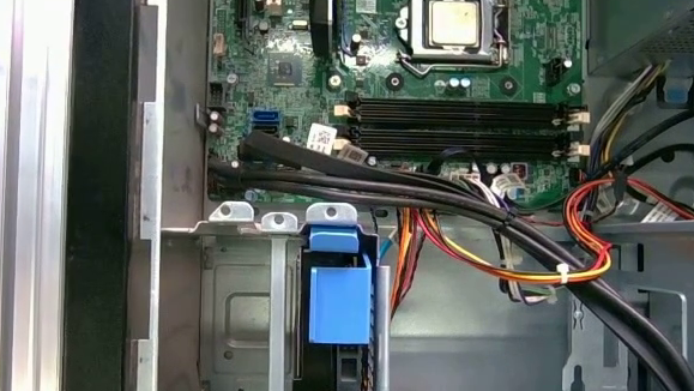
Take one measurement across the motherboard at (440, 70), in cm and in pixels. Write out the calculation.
True size ≈ 24.4 cm
Opposite edges: (209, 70), (581, 70)
Apparent size = 581 − 209 = 372 px
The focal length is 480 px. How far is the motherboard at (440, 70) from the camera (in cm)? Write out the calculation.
Depth = focal length × true size ÷ apparent size = 480 × 24.4 ÷ 372 = 31.5 cm
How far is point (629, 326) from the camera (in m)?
0.214
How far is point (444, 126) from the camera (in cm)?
30.1
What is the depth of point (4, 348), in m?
0.311
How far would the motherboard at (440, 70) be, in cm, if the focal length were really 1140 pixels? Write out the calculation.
Depth = focal length × true size ÷ apparent size = 1140 × 24.4 ÷ 372 = 74.8 cm
